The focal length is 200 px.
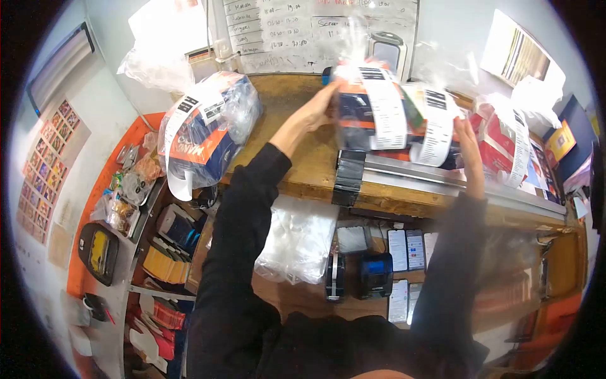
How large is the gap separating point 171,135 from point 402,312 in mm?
834

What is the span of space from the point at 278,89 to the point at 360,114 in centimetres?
33.4

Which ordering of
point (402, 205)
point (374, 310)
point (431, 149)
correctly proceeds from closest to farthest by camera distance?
point (431, 149) < point (402, 205) < point (374, 310)

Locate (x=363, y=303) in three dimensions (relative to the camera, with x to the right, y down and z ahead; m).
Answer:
(0.186, 0.400, 0.548)

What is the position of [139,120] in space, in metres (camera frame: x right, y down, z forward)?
(-1.357, -0.514, 1.057)

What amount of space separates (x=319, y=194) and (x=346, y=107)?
0.17m

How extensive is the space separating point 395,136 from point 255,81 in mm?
510

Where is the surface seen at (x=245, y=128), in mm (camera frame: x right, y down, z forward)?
(-130, -116, 376)

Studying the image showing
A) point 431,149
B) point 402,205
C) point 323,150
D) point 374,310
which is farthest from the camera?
point 374,310

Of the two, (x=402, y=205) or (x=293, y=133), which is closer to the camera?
(x=293, y=133)

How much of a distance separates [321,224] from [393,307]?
0.41 m

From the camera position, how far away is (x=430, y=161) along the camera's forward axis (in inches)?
12.16

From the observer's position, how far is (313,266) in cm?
61.8

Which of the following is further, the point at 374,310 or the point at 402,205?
the point at 374,310

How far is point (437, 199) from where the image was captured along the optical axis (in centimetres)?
31.3

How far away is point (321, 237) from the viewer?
657mm

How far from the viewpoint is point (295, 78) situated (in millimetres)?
559

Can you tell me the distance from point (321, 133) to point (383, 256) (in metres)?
0.43

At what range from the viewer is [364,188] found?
335 mm

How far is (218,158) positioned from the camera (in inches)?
13.62

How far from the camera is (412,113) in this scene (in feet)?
0.97

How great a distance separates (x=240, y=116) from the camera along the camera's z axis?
36.0cm
